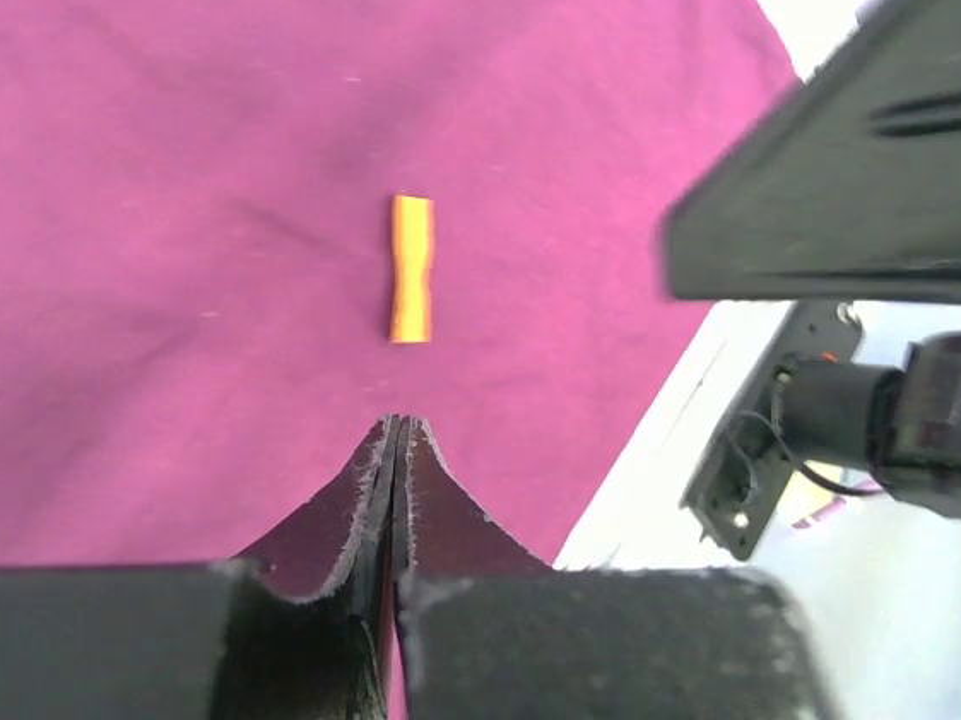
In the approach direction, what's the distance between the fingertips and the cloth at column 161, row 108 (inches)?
5 in
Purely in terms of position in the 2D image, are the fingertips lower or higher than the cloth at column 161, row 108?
lower
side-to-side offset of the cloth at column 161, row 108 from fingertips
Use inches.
3 in left
